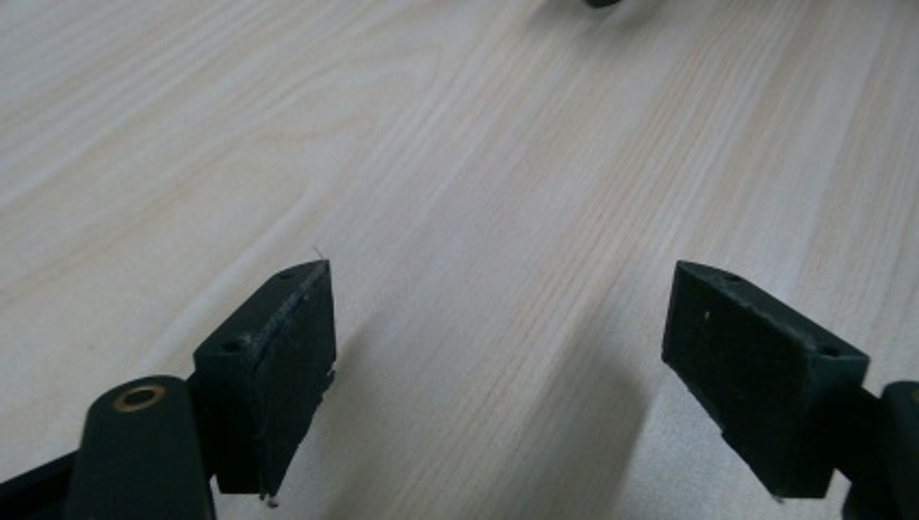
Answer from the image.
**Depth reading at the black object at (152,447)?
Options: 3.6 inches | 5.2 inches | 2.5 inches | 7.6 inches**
2.5 inches

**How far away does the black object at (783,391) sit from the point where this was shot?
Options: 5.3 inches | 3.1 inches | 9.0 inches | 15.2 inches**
3.1 inches

